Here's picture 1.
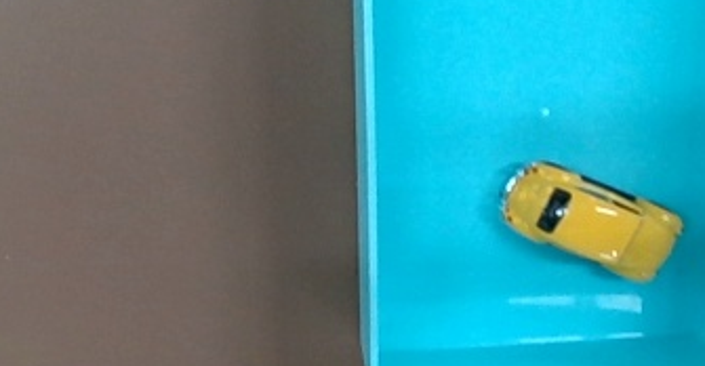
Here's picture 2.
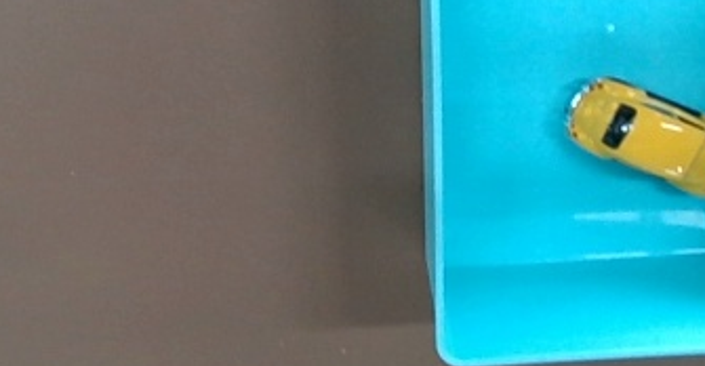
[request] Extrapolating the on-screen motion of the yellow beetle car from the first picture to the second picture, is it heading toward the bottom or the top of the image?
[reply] the top
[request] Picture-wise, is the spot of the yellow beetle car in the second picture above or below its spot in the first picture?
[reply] above
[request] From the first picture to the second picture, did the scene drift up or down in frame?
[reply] up
